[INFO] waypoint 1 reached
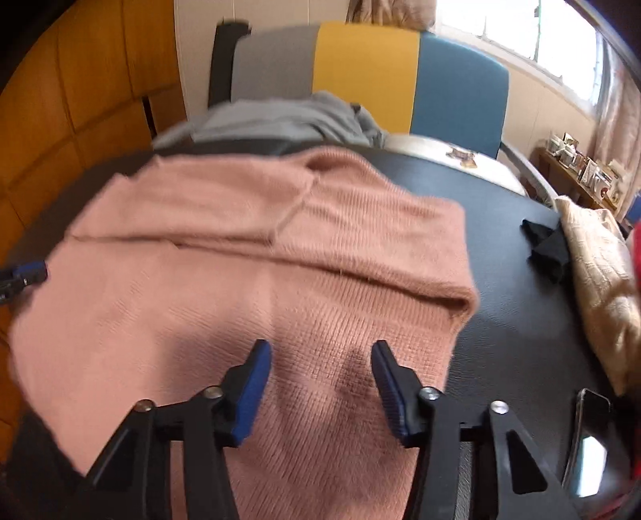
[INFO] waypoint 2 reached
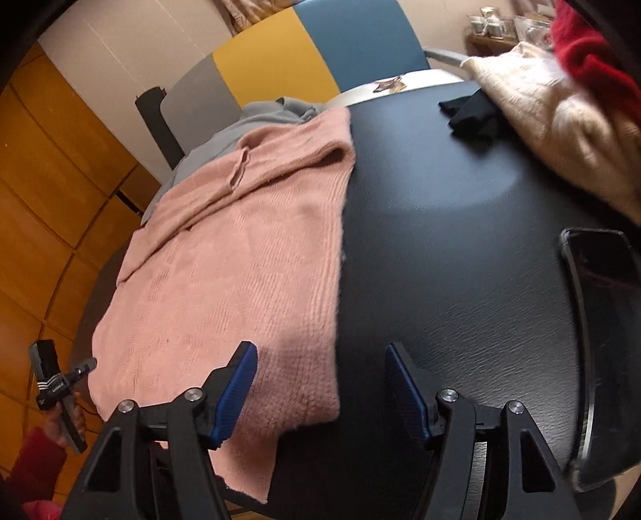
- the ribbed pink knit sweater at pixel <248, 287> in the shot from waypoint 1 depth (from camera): 17.4 cm.
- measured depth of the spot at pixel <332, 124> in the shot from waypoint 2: 28.8 cm.
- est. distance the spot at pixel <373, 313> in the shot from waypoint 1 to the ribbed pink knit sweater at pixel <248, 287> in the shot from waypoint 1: 9.0 cm.
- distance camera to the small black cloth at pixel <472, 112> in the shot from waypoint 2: 19.3 cm.
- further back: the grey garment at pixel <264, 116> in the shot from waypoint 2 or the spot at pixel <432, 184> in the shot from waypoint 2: The grey garment at pixel <264, 116> in the shot from waypoint 2.
